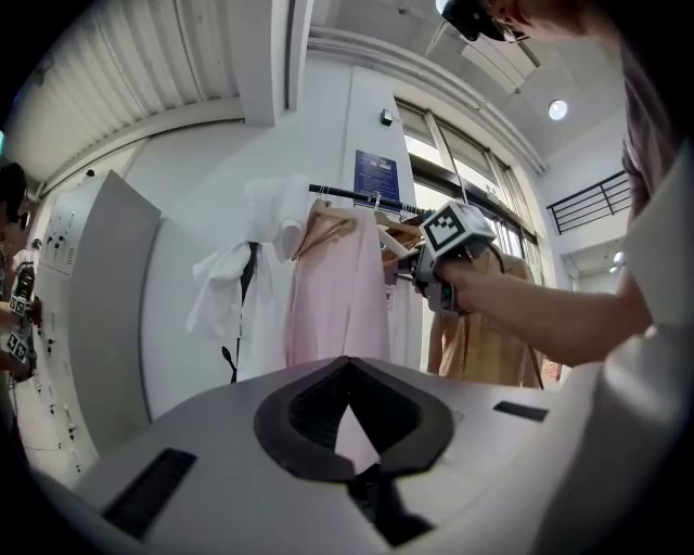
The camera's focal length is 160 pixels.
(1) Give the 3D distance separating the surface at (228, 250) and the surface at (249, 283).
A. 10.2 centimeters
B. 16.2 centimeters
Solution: A.
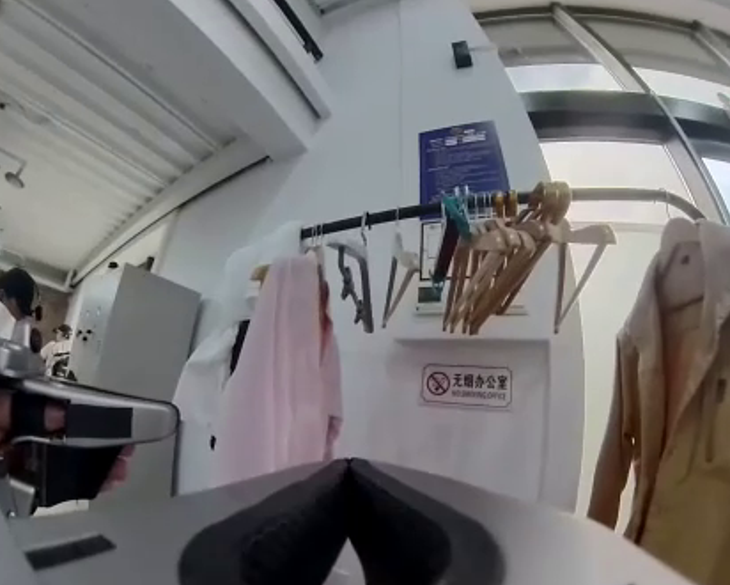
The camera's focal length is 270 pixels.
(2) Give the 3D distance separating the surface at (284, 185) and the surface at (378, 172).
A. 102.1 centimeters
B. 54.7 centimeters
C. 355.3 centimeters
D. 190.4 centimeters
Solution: B.
